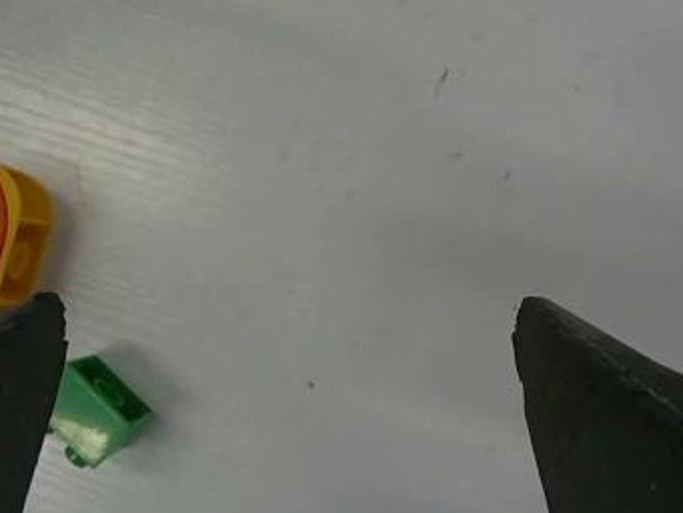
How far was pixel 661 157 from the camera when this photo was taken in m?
0.294

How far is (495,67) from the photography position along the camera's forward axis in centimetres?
29.5

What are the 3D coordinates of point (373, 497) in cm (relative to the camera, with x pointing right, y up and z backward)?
(1.1, -8.7, -28.9)

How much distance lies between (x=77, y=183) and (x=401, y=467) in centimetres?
16.0

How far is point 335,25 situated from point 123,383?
15.6 centimetres

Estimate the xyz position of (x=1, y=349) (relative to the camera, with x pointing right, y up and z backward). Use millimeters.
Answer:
(-53, -14, -121)

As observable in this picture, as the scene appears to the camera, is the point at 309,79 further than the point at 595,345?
Yes

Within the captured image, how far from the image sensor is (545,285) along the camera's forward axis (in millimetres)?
292

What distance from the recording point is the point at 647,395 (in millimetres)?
97

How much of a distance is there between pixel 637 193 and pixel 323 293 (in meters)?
0.122

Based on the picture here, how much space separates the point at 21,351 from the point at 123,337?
0.166m

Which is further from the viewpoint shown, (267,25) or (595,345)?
(267,25)

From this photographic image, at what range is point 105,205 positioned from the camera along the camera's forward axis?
0.962 feet

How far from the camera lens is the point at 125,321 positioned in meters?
0.291

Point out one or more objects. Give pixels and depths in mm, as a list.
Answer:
- small green brick (99, 411): 259 mm

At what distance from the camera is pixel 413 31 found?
296mm

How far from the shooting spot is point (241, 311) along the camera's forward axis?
0.956 ft
